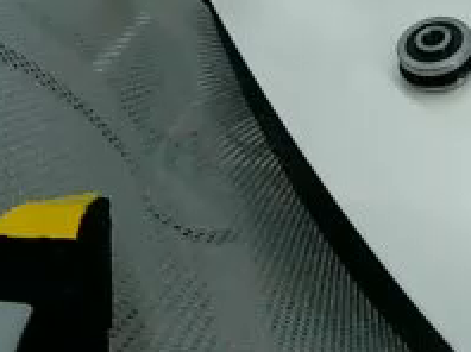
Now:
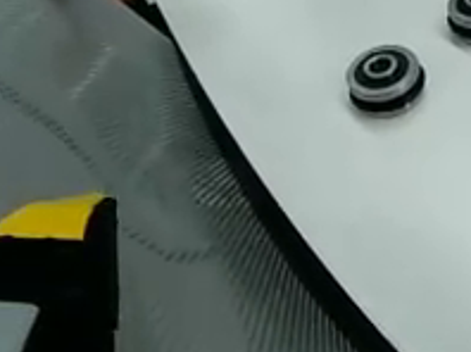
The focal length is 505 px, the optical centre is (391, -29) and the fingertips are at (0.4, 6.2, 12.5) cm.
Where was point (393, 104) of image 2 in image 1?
[445, 79]
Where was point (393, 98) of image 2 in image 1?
[445, 73]
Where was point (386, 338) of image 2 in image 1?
[430, 323]
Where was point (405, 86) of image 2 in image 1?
[458, 61]
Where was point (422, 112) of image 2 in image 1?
out of view
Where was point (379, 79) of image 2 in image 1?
[431, 52]
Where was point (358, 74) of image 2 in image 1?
[409, 47]
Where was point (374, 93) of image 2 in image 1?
[426, 67]
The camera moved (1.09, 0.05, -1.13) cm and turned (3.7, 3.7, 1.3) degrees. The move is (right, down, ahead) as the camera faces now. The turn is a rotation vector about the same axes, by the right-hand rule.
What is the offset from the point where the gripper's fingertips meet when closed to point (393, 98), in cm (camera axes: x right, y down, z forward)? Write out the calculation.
Match in image 1: (445, 73)
Lens distortion: small
Corrected for the turn = (445, 73) rotated by (-3.7, -3.7, -1.3) degrees = (415, 106)
Parallax in x = 415 − 393 = 22 px
Pixels from centre = 415 − 391 = 24 px
Depth = (focal length × move right − pixels from centre × move ahead) / parallax = (505 × 1.09 − 24 × (-1.13)) / 22 = (550.45 − (-27.12)) / 22 = 577.57 / 22 = 26.3 cm
Right of the camera ≈ 0.1 cm
Down from the camera ≈ 6.8 cm
From the fingertips = (right, down, depth) − fingertips = (0.1, 6.8, 26.3) − (0.4, 6.2, 12.5) = (-0.3, 0.6, 13.8) cm
Between the fingers? no
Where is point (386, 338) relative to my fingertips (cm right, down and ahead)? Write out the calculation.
Match in image 1: (430, 323)
Lens distortion: too large to triangulate
Depth ≈ 16.5 cm
Right of the camera ≈ -0.2 cm
Down from the camera ≈ 14.9 cm
From the fingertips = (right, down, depth) − fingertips = (-0.2, 14.9, 16.5) − (0.4, 6.2, 12.5) = (-0.6, 8.7, 4.0) cm
Between the fingers? no
